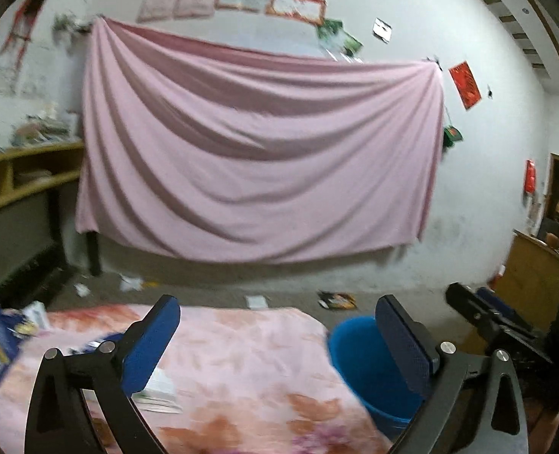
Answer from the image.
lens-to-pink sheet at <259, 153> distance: 95.2 cm.
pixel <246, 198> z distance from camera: 99.0 cm.
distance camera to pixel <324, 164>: 102.5 cm.
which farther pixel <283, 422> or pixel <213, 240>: Pixel <213, 240>.
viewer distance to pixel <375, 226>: 113.6 cm.
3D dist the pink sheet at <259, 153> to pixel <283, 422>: 93.3 cm.
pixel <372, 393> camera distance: 43.2 cm.
